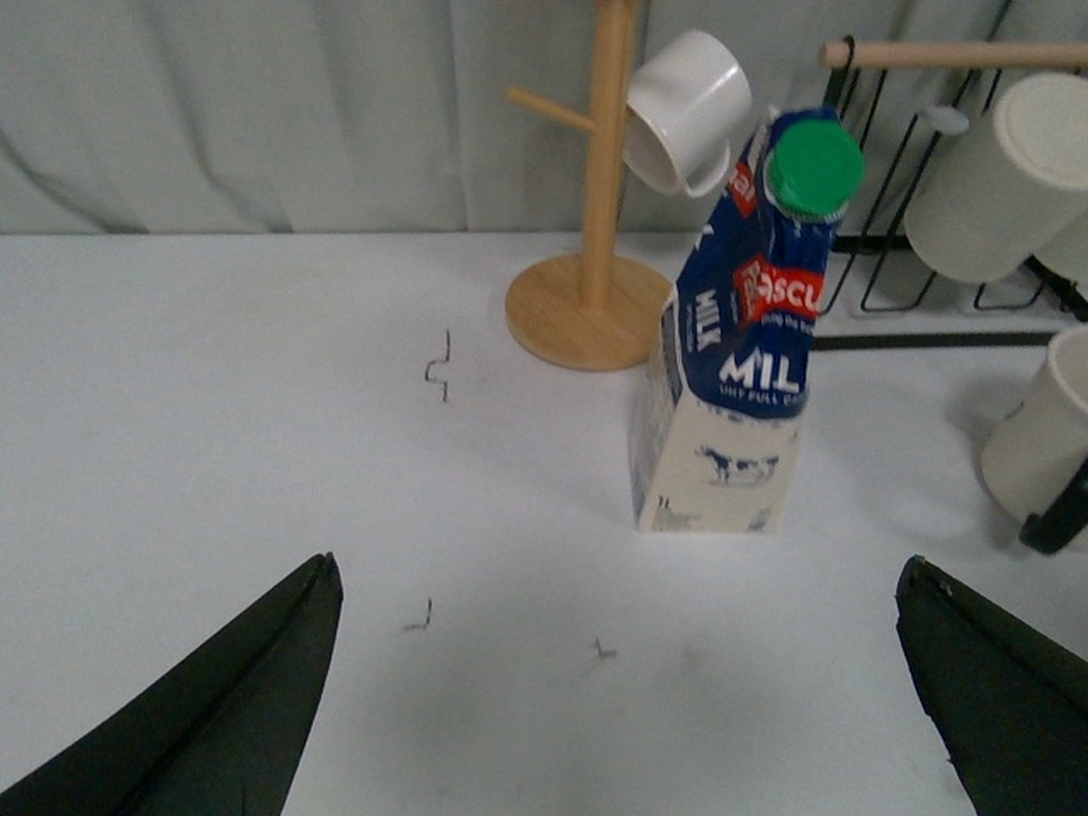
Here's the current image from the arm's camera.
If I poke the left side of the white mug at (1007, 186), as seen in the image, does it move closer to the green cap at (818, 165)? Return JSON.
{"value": "no"}
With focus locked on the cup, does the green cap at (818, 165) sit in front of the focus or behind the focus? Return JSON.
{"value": "in front of the focus"}
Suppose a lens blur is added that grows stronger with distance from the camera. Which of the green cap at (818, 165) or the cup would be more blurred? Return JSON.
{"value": "the cup"}
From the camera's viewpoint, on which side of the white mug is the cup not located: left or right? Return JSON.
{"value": "right"}
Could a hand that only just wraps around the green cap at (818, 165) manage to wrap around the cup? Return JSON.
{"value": "no"}
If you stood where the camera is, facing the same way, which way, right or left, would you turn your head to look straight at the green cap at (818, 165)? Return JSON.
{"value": "right"}
